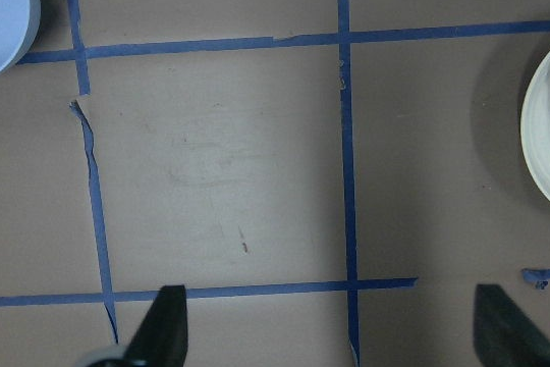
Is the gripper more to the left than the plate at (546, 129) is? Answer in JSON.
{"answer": true}
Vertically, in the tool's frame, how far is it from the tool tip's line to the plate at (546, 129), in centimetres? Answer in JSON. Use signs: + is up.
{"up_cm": 2.4}
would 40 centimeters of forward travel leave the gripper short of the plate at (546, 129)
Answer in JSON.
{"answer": false}
